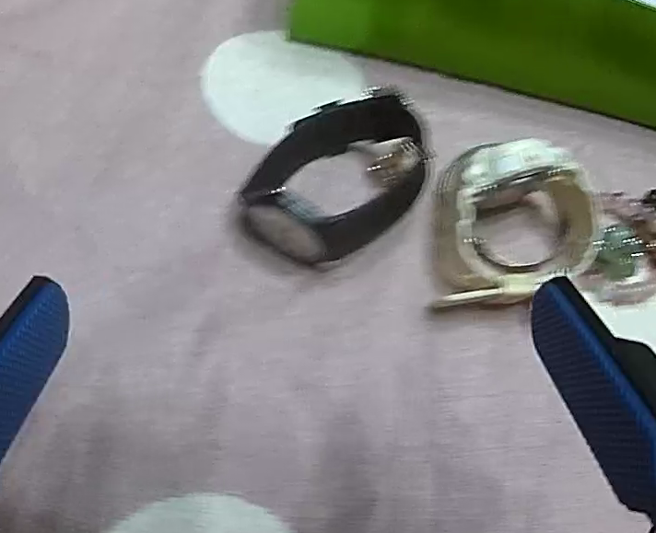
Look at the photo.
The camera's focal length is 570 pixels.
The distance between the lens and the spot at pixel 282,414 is 7.1 inches.
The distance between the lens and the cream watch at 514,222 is 9.1 inches.
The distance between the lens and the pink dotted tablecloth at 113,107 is 8.5 inches.
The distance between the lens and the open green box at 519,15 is 8.7 inches.
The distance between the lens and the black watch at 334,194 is 8.7 inches.
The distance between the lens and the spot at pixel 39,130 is 7.9 inches.
